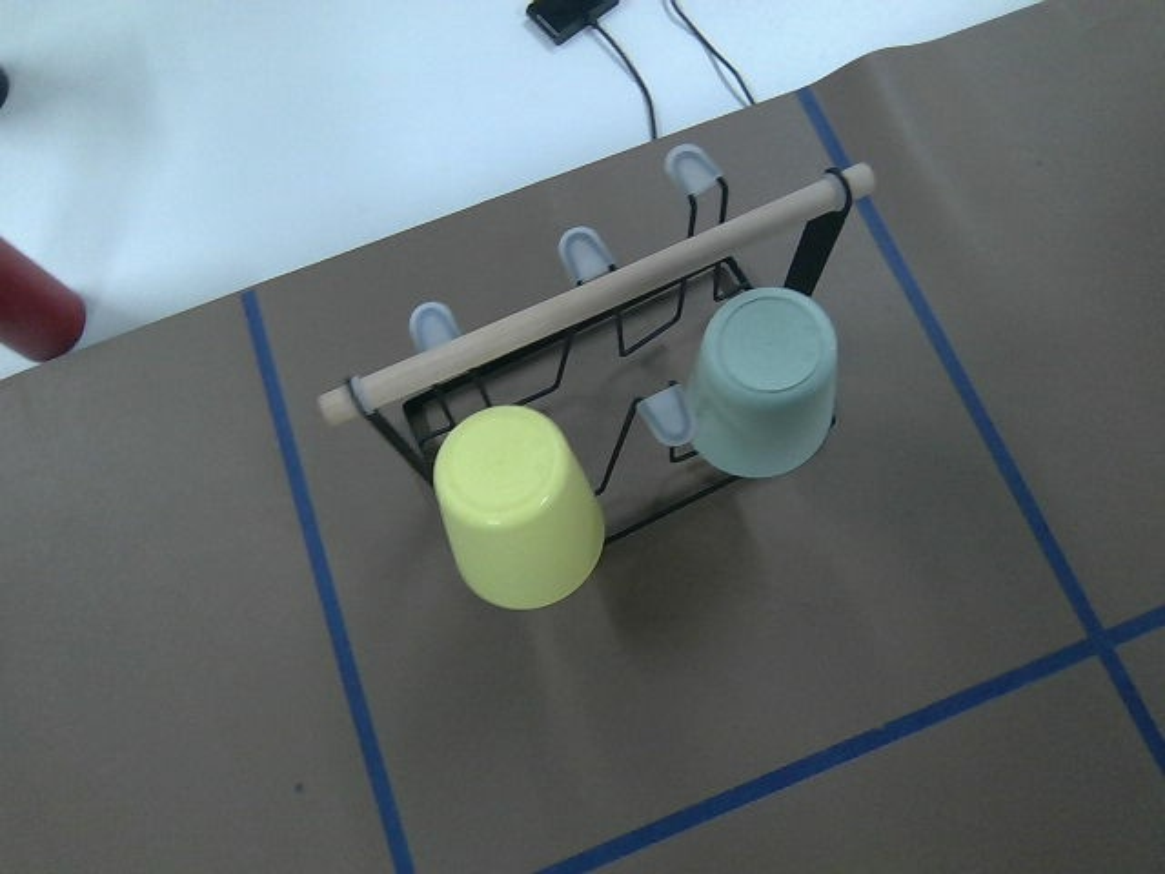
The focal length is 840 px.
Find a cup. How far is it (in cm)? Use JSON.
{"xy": [519, 508], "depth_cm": 34.9}
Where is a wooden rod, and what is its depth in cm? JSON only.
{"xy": [406, 377], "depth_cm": 35.1}
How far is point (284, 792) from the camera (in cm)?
47.5
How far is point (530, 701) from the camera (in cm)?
48.2
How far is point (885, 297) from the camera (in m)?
0.54
